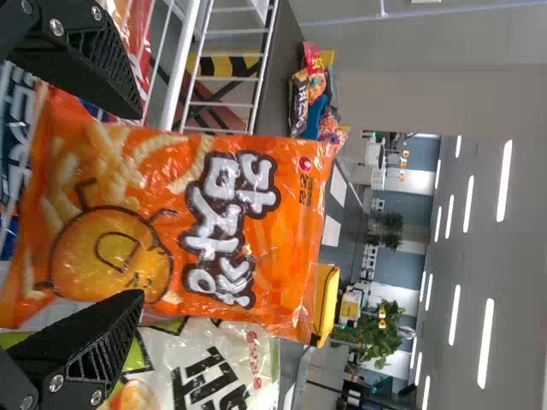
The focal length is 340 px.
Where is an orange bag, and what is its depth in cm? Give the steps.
Location: (203, 221)
Opposite edges: (22, 207), (315, 264)
Span in the image = sqrt((315 - 22)^2 + (264 - 207)^2) = 298 px
Real span ≈ 19.6 cm
Distance = focal length * real span / span in the image = 340 * 19.6 / 298 = 22.4 cm
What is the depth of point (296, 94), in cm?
116.6
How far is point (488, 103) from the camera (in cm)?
158.5
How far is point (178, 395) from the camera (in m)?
0.231
